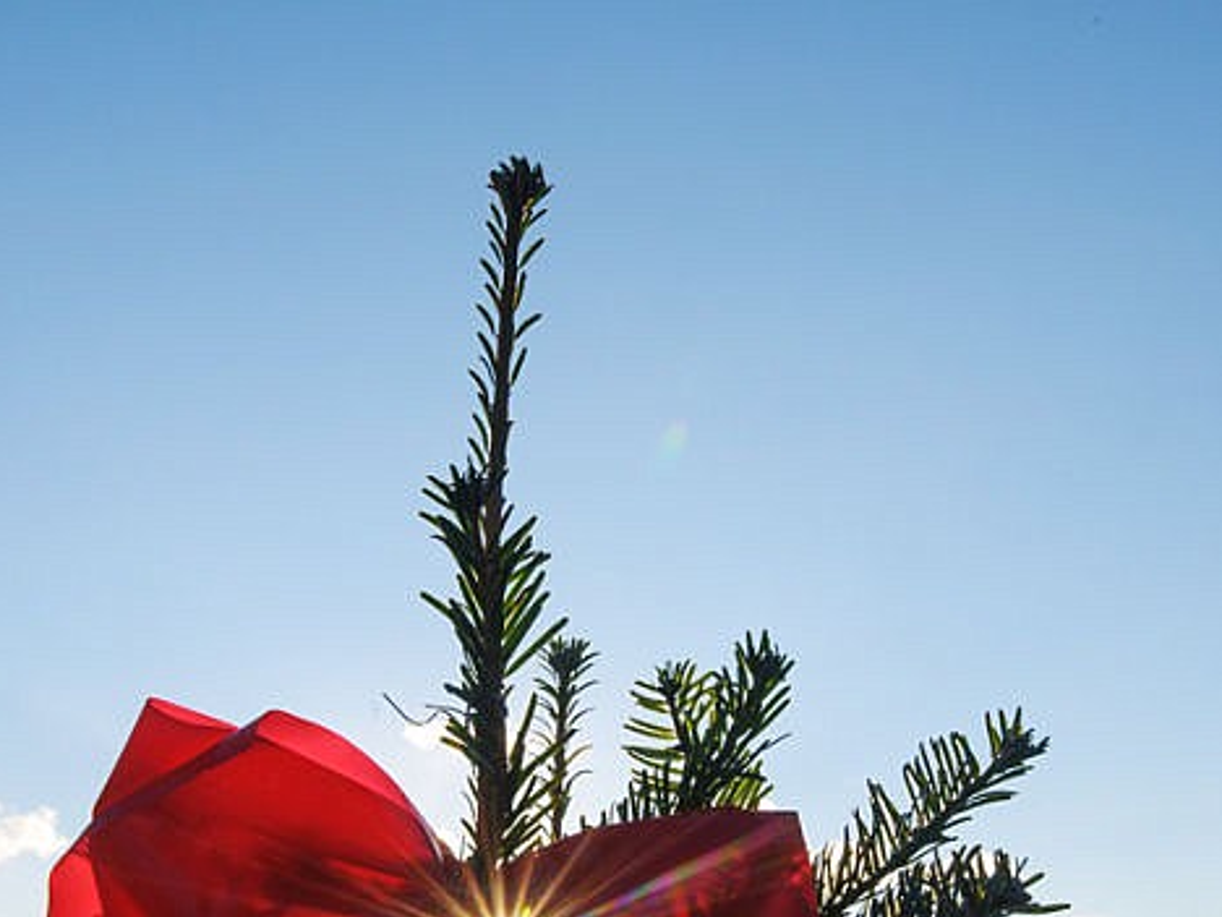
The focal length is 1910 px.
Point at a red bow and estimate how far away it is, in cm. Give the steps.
Position in the image: (364, 897)
Endpoints: (50, 905), (810, 889)
Size in the image = sqrt((810 - 50)^2 + (905 - 889)^2) = 760 px
Real size: about 23.0 cm
Distance = focal length * real size / size in the image = 1910 * 23.0 / 760 = 57.8 cm
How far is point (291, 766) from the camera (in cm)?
57.9
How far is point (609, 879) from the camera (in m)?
0.580
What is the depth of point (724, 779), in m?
0.586
